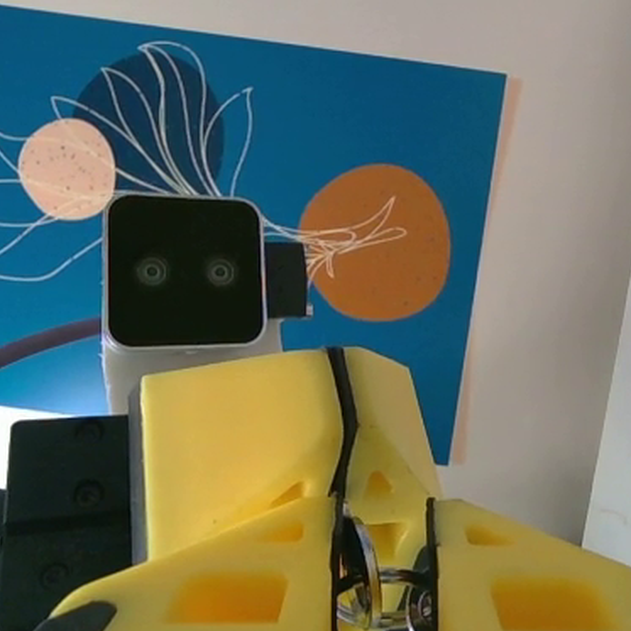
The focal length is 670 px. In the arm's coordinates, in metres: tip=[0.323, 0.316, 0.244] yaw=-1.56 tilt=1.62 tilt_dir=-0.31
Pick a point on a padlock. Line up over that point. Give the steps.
Padlock: pixel (374, 579)
Spot straight below the gripper: (388, 532)
Gap right in the image ≈ -0.011 m
Gap up in the image ≈ 0.005 m (as if seen from straight overhead; perspective puts the point's pixel below the landing spot)
Image right, in the arm's axes = (cos(yaw), sin(yaw)) = (cos(-1.56), sin(-1.56)) = (0.011, -1.000)
Image up, in the arm's axes = (-sin(yaw), cos(yaw)) = (1.000, 0.011)
Move = gap right · image right + gap up · image up = -0.011 · (0.011, -1.000) + 0.005 · (1.000, 0.011) = (0.005, 0.011) m
Goal = tip + move = (0.323, 0.316) + (0.005, 0.011) = (0.328, 0.327) m
Length of the move = √(0.005² + 0.011²) = 0.012 m
Lined up already (within 0.02 m)? 0.012 < 0.02, so yes
